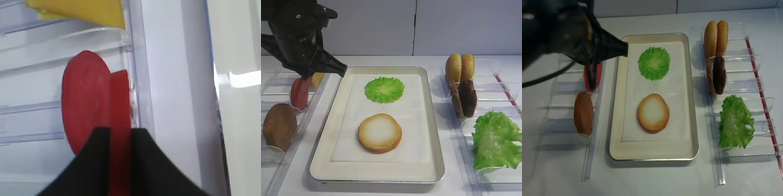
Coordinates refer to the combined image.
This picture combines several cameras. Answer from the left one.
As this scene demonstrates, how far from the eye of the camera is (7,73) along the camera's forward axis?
0.304 meters

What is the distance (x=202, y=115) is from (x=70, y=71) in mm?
107

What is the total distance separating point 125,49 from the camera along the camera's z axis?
261 millimetres

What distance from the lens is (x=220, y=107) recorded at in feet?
0.758

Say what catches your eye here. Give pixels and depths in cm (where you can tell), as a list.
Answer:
- tomato slices (119, 151): 11.2 cm
- clear plastic holder (12, 125)

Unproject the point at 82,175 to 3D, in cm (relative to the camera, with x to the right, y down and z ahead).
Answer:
(-1.3, 2.0, 8.3)

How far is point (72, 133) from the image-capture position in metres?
0.189

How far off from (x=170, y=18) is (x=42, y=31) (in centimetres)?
12.5

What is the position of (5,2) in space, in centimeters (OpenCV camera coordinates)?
(-12.8, -9.8, 30.8)

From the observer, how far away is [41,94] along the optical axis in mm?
289

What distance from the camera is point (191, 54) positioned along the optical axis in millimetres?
242

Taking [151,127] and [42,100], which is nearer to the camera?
[151,127]

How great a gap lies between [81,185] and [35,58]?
0.236 m

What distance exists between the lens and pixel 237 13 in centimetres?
22.8

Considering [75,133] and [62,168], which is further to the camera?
[62,168]

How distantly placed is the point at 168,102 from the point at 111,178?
144 millimetres

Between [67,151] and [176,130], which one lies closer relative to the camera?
[176,130]

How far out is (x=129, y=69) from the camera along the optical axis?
0.259m
